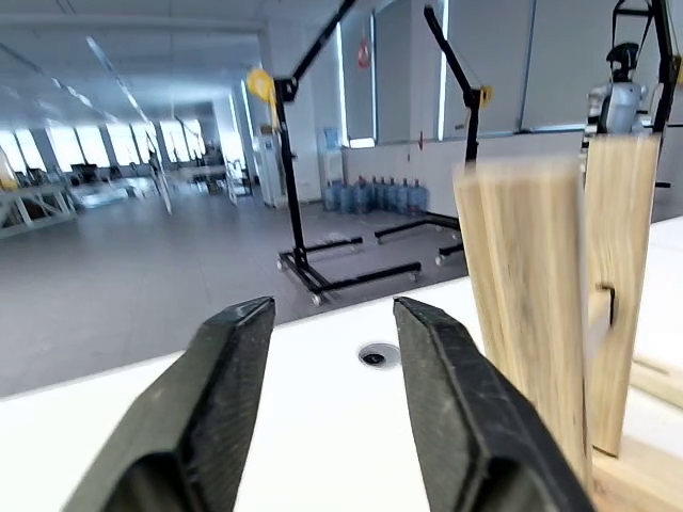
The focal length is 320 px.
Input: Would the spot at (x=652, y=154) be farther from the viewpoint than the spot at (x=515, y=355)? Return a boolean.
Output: true
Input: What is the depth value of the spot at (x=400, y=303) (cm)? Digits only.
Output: 9.3
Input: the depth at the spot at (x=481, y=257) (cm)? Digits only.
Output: 12.4
